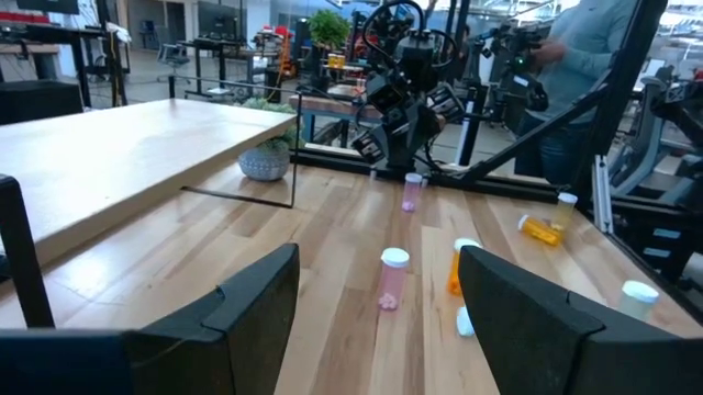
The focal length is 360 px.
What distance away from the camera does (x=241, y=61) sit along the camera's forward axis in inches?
173.19

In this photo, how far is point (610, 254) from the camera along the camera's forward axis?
536 millimetres

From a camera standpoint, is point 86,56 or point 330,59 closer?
point 330,59

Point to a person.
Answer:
(594, 44)

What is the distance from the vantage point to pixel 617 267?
50.2 centimetres

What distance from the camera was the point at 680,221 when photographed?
0.676 metres

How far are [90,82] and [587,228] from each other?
5.083 metres

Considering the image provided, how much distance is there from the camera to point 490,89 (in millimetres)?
579

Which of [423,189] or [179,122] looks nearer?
[179,122]

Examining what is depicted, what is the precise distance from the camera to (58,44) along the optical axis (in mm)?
3388

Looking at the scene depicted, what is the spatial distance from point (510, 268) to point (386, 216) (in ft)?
1.598

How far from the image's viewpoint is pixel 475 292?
0.095 m

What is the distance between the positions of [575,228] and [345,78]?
178.9 cm

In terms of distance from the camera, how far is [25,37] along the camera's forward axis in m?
3.152

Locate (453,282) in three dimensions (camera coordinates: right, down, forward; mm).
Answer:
(112, 93, 402)

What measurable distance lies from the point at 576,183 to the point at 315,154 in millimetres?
540

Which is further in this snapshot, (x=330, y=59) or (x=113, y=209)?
(x=330, y=59)

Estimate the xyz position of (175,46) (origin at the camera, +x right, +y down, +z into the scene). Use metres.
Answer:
(-2.167, -1.870, 4.280)
